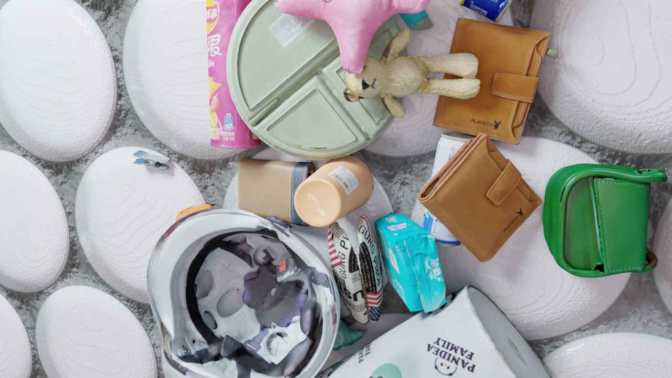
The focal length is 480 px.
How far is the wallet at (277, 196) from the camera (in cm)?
68.0
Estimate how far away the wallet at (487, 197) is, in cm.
56.6
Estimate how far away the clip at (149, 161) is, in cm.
74.1
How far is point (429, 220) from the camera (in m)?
0.57
